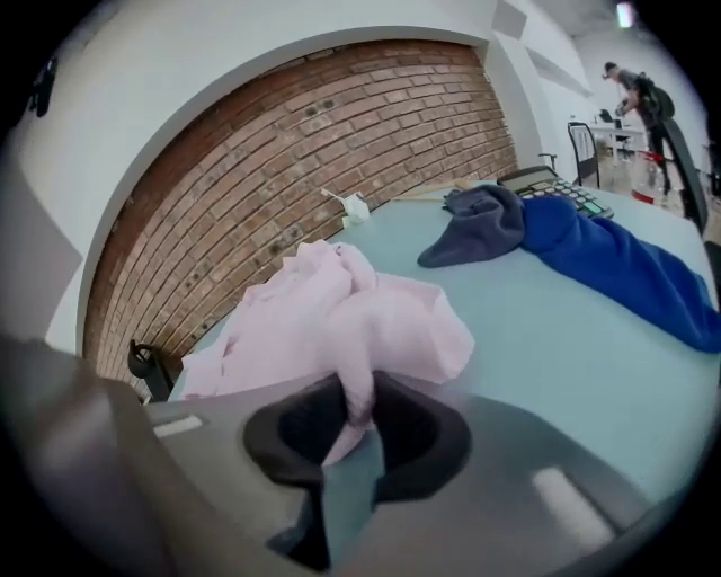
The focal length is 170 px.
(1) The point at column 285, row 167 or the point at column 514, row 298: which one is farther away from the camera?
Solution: The point at column 285, row 167
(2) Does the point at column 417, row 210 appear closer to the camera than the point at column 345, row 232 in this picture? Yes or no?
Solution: Yes
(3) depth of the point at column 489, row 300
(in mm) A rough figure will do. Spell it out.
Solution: One hundred twenty-three millimetres
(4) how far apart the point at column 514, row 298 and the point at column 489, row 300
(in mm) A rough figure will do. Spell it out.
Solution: Twenty-one millimetres
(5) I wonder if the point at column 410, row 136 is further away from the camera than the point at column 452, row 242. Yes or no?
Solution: Yes
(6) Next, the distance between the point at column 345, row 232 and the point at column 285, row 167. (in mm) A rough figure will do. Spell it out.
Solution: Three hundred seventeen millimetres
